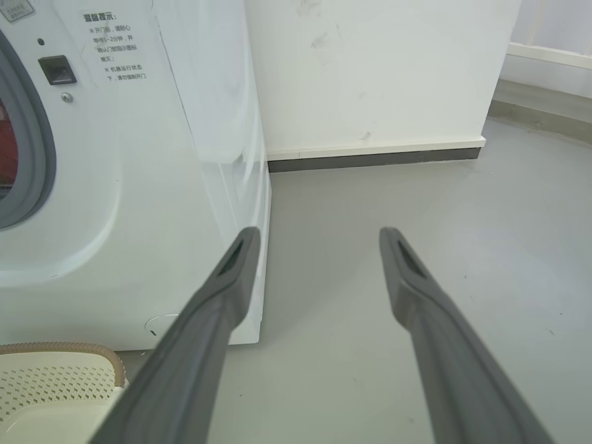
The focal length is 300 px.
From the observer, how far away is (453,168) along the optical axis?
94.2 centimetres

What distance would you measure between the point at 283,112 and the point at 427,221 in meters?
0.509

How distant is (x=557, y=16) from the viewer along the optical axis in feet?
3.396

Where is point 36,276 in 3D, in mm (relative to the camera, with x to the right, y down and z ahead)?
(-347, 73, 413)

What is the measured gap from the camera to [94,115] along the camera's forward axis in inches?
11.03

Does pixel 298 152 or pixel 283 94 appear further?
pixel 298 152

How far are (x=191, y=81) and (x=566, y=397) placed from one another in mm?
702

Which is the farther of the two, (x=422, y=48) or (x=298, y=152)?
(x=298, y=152)

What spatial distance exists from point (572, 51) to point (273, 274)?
143.5cm

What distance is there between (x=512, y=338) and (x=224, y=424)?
1.736ft

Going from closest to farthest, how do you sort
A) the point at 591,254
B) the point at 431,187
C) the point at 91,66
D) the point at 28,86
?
the point at 91,66 → the point at 28,86 → the point at 591,254 → the point at 431,187

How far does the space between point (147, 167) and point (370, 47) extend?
2.258 feet

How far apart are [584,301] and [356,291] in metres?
0.467

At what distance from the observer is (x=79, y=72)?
25.6 centimetres

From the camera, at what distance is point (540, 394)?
45.9cm

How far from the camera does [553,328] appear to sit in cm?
53.6

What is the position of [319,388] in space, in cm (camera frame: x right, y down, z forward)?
(3.9, 27.9, 50.3)

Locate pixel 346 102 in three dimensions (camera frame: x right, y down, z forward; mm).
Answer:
(144, -342, 852)

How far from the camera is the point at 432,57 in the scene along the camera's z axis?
2.495 feet

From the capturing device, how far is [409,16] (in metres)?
0.701

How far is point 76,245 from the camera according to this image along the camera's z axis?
0.391m

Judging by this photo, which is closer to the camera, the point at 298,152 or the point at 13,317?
the point at 13,317

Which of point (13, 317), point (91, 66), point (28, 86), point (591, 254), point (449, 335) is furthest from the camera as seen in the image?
point (591, 254)
